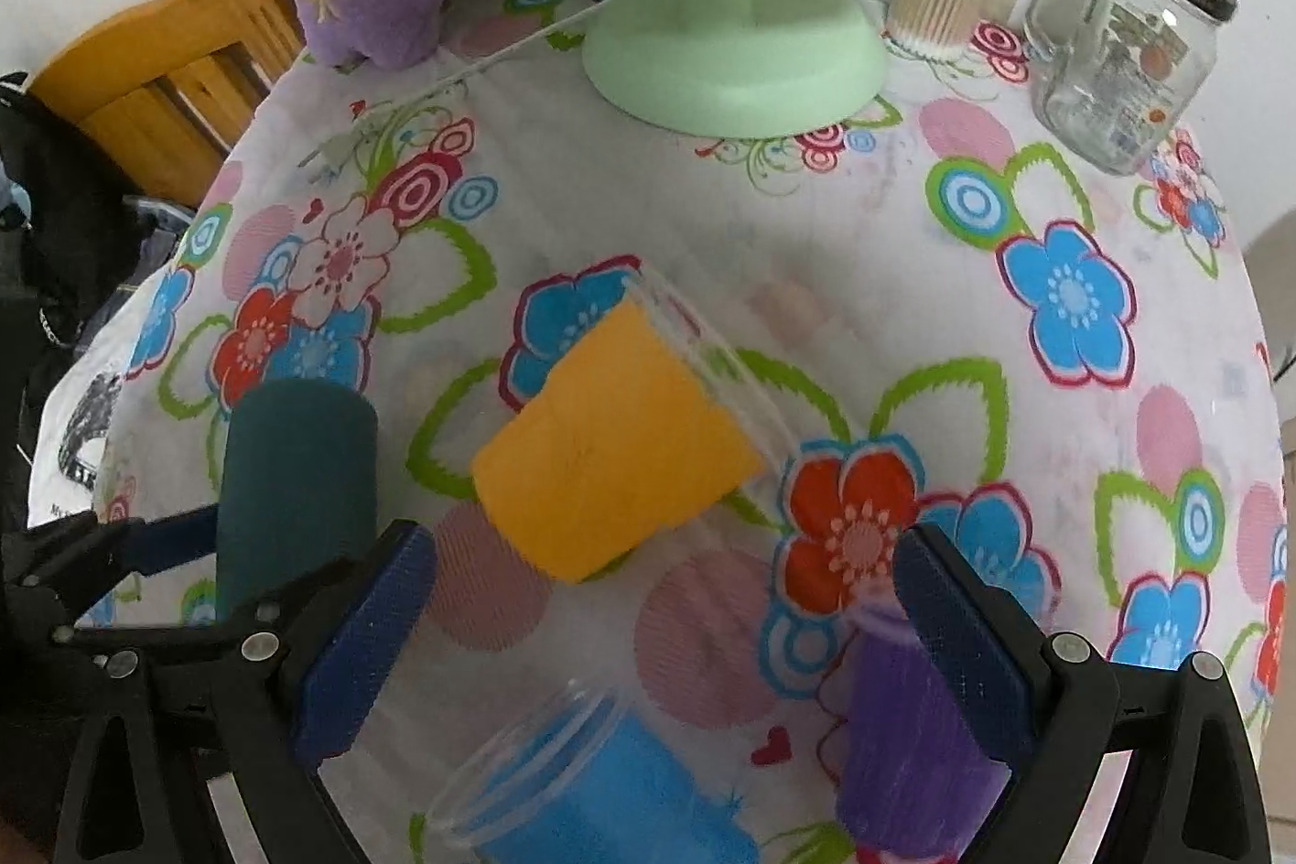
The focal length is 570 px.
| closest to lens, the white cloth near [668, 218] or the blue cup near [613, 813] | blue cup |
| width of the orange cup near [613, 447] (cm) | 6.1 |
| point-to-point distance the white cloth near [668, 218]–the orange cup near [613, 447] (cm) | 13.2 |
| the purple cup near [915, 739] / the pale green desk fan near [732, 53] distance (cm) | 29.7 |
